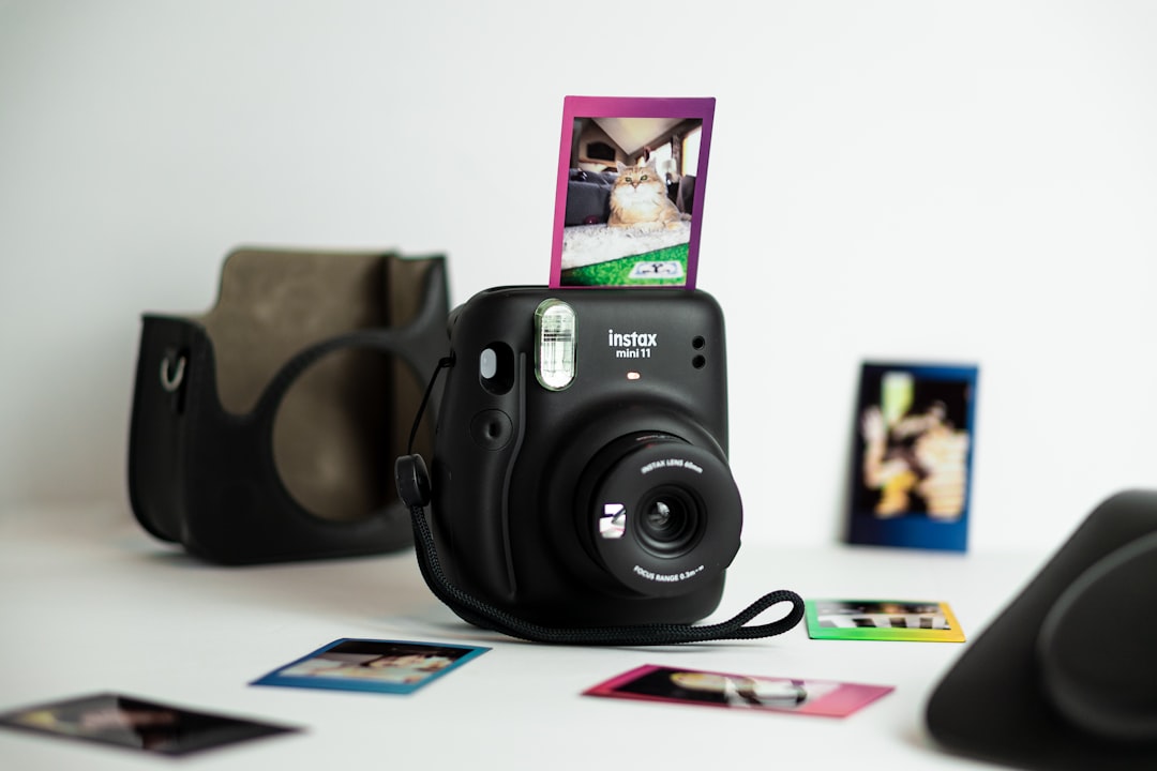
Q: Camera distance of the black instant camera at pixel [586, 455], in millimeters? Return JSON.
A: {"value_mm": 682}
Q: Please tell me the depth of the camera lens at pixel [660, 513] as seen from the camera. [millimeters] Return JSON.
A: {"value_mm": 688}
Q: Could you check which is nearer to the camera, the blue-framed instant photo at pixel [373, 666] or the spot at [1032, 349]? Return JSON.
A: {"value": "blue-framed instant photo at pixel [373, 666]"}
